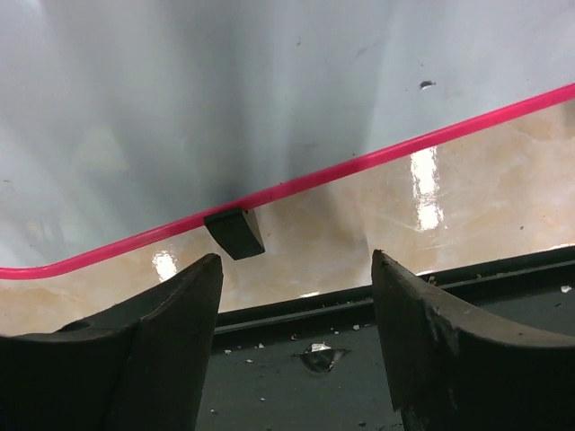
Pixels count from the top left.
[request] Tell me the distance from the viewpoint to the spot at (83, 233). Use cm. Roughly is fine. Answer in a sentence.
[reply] The photo places the spot at (83, 233) at a depth of 15cm.
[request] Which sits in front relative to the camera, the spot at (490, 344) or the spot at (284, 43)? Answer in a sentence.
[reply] In the comparison between the spot at (490, 344) and the spot at (284, 43), the closer to the camera is the spot at (490, 344).
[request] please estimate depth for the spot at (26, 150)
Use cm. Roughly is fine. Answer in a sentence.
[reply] Measured from the camera, the spot at (26, 150) is 14cm away.
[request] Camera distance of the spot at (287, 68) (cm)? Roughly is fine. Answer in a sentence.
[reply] Measured from the camera, the spot at (287, 68) is 13cm away.
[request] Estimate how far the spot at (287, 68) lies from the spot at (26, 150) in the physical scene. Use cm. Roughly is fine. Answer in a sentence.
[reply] Taking depth into account, the spot at (26, 150) and the spot at (287, 68) are 11cm apart.
